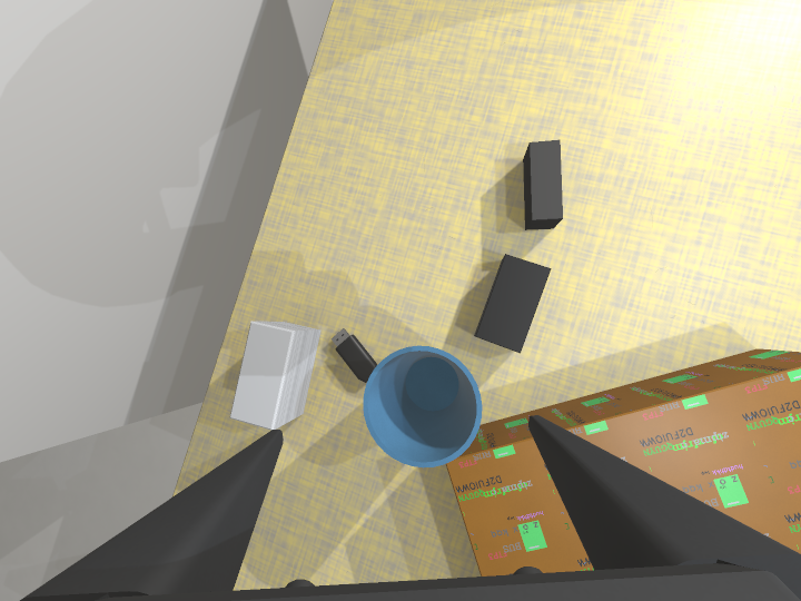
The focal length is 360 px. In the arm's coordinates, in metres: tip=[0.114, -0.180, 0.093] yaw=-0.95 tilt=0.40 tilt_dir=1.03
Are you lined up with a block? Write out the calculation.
Block: pixel (512, 303)
Where the gripper would land: (437, 369)
Gap right in the picture ≈ 0.058 m
Gap up in the picture ≈ 0.049 m
Picture right, in the arm's axes = (cos(yaw), sin(yaw)) = (cos(-0.95), sin(-0.95)) = (0.582, -0.813)
Picture up, in the arm's axes = (-sin(yaw), cos(yaw)) = (0.813, 0.582)
Move = gap right × picture right + gap up × picture up = 0.058 × (0.582, -0.813) + 0.049 × (0.813, 0.582) = (0.074, -0.019) m
Goal = tip + move = (0.114, -0.180) + (0.074, -0.019) = (0.188, -0.199) m
Length of the move = √(0.074² + (-0.019)²) = 0.076 m
Lined up (within 0.02 m)? 0.076 ≥ 0.02, so no
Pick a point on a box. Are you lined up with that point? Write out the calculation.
Box: pixel (659, 429)
Where the gripper would land: (437, 369)
Gap right in the picture ≈ 0.131 m
Gap up in the picture ≈ -0.032 m
Picture right, in the arm's axes = (cos(yaw), sin(yaw)) = (cos(-0.95), sin(-0.95)) = (0.582, -0.813)
Picture up, in the arm's axes = (-sin(yaw), cos(yaw)) = (0.813, 0.582)
Move = gap right × picture right + gap up × picture up = 0.131 × (0.582, -0.813) + (-0.032) × (0.813, 0.582) = (0.050, -0.125) m
Goal = tip + move = (0.114, -0.180) + (0.050, -0.125) = (0.164, -0.305) m
Length of the move = √(0.050² + (-0.125)²) = 0.135 m
Lined up (within 0.02 m)? 0.135 ≥ 0.02, so no
